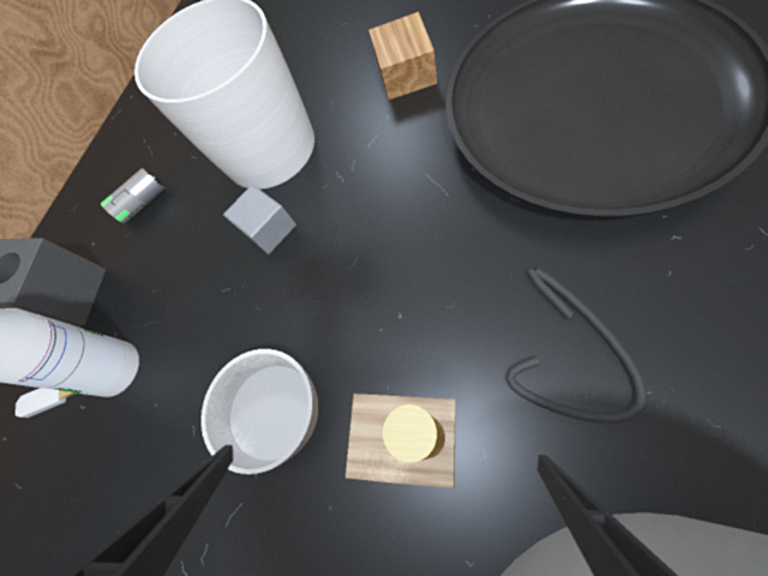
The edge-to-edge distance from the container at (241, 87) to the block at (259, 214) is 0.7 inches.
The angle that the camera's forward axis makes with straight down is 25°.
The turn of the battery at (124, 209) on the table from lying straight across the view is 44°.
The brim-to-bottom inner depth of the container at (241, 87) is 4.2 inches.
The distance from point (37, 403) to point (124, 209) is 7.0 inches.
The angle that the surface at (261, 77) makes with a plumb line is 1°.
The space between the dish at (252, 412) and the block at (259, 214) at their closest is 3.6 inches.
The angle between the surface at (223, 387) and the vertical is 10°.
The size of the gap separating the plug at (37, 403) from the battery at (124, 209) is 5.7 inches.
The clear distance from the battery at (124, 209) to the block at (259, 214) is 4.0 inches.
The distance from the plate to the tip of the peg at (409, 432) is 2.6 inches.
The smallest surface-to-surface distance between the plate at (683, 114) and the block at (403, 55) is 0.7 inches.
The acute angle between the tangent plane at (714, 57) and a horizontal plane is 24°.
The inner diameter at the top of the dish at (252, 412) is 2.9 inches.
